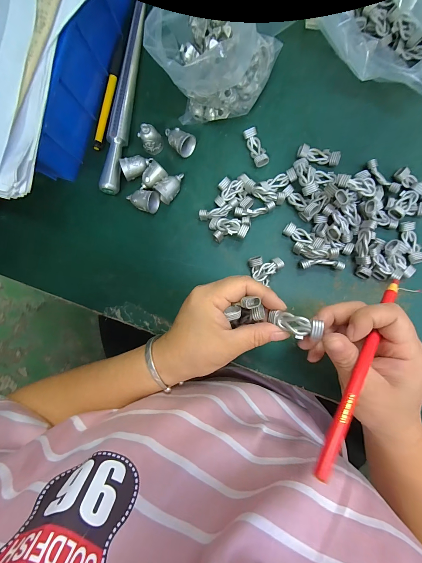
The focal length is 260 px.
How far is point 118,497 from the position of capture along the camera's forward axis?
0.142 m

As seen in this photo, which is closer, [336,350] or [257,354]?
[336,350]

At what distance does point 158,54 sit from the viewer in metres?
0.245

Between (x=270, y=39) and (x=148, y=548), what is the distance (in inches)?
17.51

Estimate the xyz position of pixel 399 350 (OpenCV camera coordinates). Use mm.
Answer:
(138, 50, 189)

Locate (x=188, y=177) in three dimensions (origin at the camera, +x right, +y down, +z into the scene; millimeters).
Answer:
(-27, -124, 308)

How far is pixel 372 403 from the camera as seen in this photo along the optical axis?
19.2cm

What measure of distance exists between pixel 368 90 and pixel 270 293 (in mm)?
279

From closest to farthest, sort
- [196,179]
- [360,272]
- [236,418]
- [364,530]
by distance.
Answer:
[364,530] < [236,418] < [360,272] < [196,179]

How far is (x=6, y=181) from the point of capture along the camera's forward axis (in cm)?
22.3

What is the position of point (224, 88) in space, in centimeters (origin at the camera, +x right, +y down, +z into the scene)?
(1.3, -19.2, 25.8)

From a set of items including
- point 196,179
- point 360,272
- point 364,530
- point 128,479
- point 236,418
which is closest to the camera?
point 128,479

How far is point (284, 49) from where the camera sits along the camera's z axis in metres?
0.305

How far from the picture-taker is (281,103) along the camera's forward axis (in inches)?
11.97

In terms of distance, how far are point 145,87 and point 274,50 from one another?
0.155m

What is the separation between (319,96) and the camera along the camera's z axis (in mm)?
303

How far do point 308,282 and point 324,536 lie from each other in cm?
21.0

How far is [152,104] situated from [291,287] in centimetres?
28.1

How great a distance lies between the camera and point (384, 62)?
269mm

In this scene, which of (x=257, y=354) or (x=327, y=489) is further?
(x=257, y=354)

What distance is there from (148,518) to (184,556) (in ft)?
0.093

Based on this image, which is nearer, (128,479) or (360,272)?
(128,479)

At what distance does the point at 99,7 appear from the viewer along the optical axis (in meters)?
0.273
